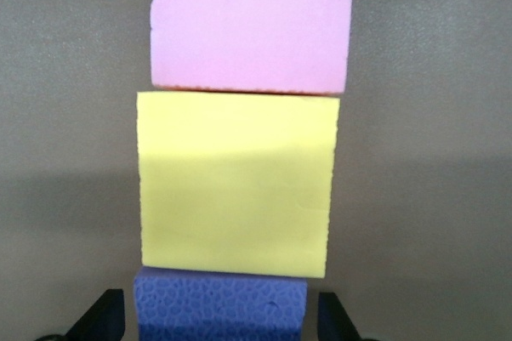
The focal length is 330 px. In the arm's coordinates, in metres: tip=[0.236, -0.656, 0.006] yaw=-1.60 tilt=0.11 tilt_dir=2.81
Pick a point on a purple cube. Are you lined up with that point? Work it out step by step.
Purple cube: pixel (219, 325)
Where the gripper would land: (221, 308)
Gap right in the image ≈ 0.003 m
Gap up in the image ≈ 0.016 m (measured in the arm's xy plane; from this camera angle, the point appears below the landing spot)
Image right, in the arm's axes = (cos(yaw), sin(yaw)) = (cos(-1.60), sin(-1.60)) = (-0.029, -1.000)
Image up, in the arm's axes = (-sin(yaw), cos(yaw)) = (1.000, -0.029)
Move = gap right · image right + gap up · image up = 0.003 · (-0.029, -1.000) + 0.016 · (1.000, -0.029) = (0.016, -0.003) m
New position = tip + move = (0.236, -0.656) + (0.016, -0.003) = (0.252, -0.659) m
Distance to move = √(0.016² + (-0.003)²) = 0.016 m
Lined up (within 0.02 m)? 0.016 < 0.02, so yes
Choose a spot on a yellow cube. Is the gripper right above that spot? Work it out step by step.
Yellow cube: pixel (238, 184)
Where the gripper would land: (221, 308)
Gap right in the image ≈ 0.011 m
Gap up in the image ≈ 0.070 m
Image right, in the arm's axes = (cos(yaw), sin(yaw)) = (cos(-1.60), sin(-1.60)) = (-0.029, -1.000)
Image up, in the arm's axes = (-sin(yaw), cos(yaw)) = (1.000, -0.029)
Move = gap right · image right + gap up · image up = 0.011 · (-0.029, -1.000) + 0.070 · (1.000, -0.029) = (0.070, -0.013) m
New position = tip + move = (0.236, -0.656) + (0.070, -0.013) = (0.306, -0.669) m
Distance to move = √(0.070² + (-0.013)²) = 0.071 m
Lined up (within 0.02 m)? 0.071 ≥ 0.02, so no
